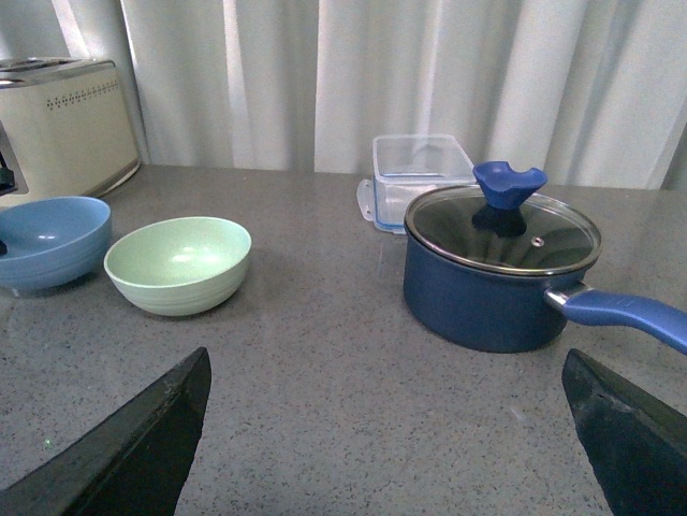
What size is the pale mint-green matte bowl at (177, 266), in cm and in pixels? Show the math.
True span ~ 12.5 cm
Edges: (104, 266), (247, 266)
Apparent span = 247 - 104 = 143 px
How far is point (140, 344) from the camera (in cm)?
37.8
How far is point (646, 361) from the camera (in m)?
0.361
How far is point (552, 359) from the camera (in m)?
0.363
